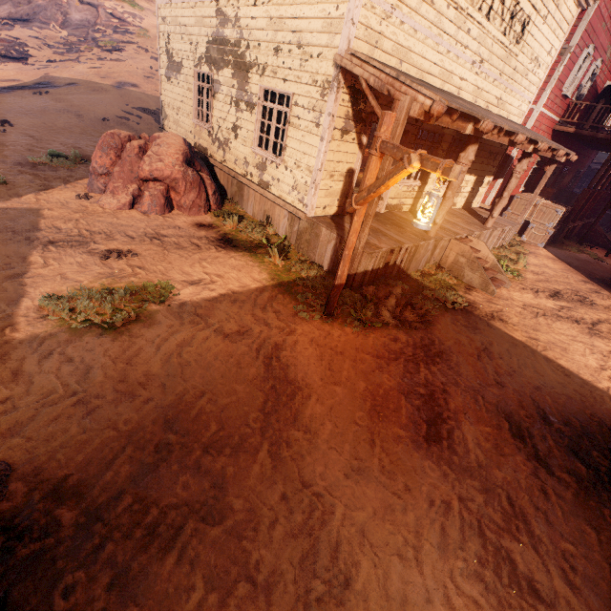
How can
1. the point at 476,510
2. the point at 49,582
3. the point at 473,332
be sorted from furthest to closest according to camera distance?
1. the point at 473,332
2. the point at 476,510
3. the point at 49,582

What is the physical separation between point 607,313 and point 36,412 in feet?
43.7

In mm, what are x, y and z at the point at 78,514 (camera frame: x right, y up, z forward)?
(-1945, -1790, 2621)

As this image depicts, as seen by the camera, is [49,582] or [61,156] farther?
[61,156]

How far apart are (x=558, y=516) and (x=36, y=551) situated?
5175 millimetres

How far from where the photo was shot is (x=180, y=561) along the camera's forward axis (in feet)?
8.21

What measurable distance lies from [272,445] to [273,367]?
1.22 m

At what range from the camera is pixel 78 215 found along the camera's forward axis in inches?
281

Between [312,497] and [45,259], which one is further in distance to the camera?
[45,259]

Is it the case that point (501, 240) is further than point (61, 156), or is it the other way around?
point (501, 240)

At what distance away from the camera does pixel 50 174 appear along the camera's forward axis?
8.89m

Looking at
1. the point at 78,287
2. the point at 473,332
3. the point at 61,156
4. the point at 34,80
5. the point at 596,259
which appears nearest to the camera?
the point at 78,287

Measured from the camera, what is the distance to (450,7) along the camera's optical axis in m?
6.72

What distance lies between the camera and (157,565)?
8.04 ft

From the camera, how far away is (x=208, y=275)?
245 inches

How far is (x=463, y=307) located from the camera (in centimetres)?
744

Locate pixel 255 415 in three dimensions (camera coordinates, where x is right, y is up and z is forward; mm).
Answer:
(-617, -1358, 3762)

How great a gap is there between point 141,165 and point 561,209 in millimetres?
16315

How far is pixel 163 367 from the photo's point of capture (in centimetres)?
409

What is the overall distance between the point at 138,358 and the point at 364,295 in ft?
14.2

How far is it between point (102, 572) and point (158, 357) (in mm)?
2315

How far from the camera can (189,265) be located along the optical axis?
6332 mm

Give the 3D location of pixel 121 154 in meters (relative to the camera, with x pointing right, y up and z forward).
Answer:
(-4.90, 4.03, 8.14)
